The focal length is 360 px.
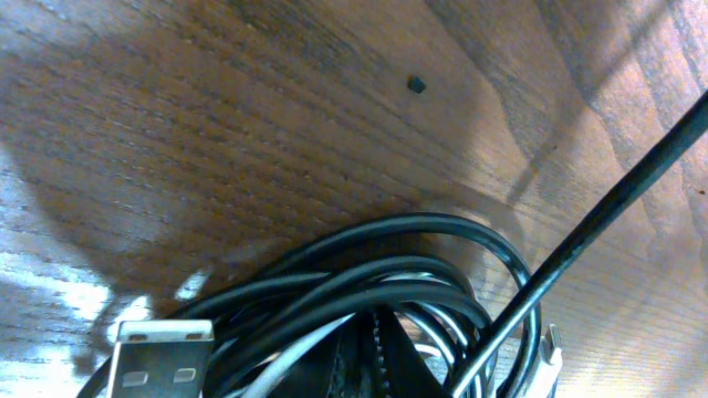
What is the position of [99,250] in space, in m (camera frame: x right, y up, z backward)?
(-0.045, -0.009, -0.062)

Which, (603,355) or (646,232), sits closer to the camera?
(646,232)

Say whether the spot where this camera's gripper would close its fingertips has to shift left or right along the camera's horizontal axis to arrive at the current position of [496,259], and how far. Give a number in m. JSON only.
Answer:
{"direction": "right", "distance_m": 0.043}

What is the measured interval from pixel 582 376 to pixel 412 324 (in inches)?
6.56

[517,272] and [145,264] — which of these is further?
[517,272]

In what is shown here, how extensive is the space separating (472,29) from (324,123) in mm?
32

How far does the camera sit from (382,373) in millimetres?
65

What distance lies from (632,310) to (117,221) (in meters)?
0.212

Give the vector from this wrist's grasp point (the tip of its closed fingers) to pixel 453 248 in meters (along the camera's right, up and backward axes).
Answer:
(0.027, 0.021, -0.001)

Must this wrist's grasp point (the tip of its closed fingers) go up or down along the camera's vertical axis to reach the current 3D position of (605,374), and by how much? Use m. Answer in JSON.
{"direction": "down", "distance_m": 0.072}

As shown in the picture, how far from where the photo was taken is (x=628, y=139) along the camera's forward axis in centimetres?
9.9

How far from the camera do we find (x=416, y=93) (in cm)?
6.8

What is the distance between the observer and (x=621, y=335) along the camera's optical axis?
0.187 meters

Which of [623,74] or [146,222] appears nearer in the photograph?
[146,222]

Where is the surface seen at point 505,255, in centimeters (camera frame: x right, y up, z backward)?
(4.1, -1.6, -10.0)

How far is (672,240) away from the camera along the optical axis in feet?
0.474

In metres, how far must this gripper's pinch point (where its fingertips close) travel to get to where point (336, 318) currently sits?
0.027

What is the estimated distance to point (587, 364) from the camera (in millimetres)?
192

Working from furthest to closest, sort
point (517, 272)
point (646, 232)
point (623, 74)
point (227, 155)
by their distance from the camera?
point (646, 232)
point (517, 272)
point (623, 74)
point (227, 155)

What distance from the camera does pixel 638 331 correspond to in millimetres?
193

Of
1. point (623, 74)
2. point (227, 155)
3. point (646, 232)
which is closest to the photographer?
point (227, 155)

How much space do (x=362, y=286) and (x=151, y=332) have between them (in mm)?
38

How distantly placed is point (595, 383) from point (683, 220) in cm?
13.1

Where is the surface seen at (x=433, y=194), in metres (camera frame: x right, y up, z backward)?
(0.018, 0.001, -0.083)

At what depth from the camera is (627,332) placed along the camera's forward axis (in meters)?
0.187

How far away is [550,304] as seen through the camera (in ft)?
0.447

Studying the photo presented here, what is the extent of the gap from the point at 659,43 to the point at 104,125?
0.377 ft
